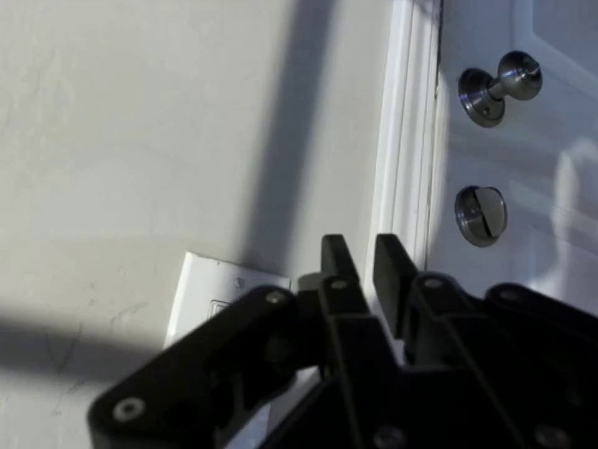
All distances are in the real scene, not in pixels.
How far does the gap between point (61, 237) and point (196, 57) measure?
6.37 inches

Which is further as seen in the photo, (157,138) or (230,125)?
(230,125)

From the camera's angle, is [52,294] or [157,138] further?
[157,138]

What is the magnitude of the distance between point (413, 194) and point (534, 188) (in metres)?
0.195

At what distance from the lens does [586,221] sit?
0.562 meters

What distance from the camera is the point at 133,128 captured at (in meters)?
0.305

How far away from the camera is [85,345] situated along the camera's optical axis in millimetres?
266

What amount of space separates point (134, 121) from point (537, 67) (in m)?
0.393

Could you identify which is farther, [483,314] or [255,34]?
[255,34]

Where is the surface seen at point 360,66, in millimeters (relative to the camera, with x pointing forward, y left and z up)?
(415, -55, 142)

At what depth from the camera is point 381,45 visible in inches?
17.03

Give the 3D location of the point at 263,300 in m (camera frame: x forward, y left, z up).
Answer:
(0.119, 0.009, -0.020)

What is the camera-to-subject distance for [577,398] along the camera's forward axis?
0.106 m

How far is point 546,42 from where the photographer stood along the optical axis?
58.7cm

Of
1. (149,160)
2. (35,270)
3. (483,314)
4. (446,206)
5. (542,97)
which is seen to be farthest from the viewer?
(542,97)

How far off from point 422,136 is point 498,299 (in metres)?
0.330

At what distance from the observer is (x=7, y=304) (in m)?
0.252

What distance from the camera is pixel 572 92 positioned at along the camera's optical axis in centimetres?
59.6

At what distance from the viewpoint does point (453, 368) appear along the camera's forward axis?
3.80 inches

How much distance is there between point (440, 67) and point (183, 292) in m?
0.343

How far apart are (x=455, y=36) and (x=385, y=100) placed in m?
0.142

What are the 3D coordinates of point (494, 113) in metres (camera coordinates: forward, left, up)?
(0.493, -0.206, 0.118)

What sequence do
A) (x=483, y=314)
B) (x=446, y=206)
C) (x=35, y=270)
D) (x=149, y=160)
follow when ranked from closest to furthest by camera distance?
(x=483, y=314)
(x=35, y=270)
(x=149, y=160)
(x=446, y=206)
